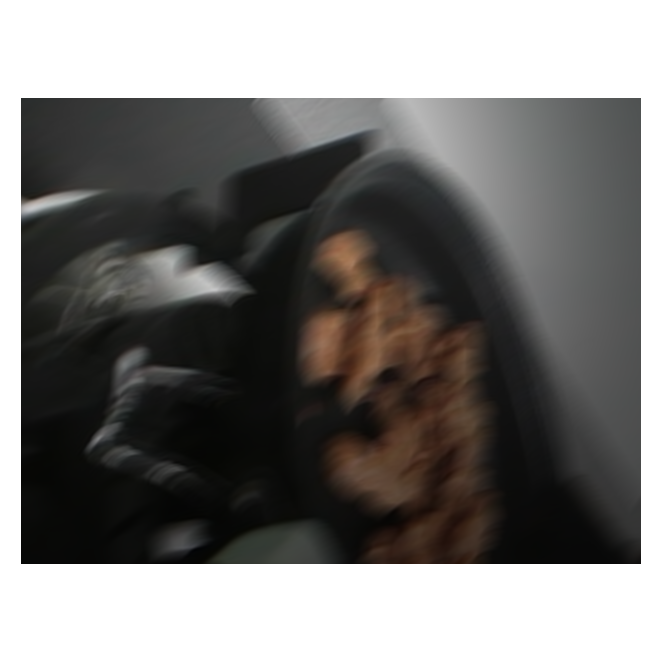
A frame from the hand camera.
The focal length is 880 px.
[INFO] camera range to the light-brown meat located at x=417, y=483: 231 millimetres
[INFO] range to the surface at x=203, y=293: 279 millimetres
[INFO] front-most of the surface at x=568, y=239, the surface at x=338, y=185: the surface at x=338, y=185
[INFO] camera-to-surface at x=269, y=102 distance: 354 millimetres
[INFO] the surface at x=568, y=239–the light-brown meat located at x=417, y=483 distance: 331 millimetres
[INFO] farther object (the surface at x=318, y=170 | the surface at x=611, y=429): the surface at x=611, y=429
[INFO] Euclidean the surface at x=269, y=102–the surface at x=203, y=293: 110 millimetres
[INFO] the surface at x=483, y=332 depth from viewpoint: 280 millimetres
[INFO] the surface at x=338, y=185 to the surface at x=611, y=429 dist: 562 millimetres
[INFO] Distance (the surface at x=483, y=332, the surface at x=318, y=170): 74 millimetres
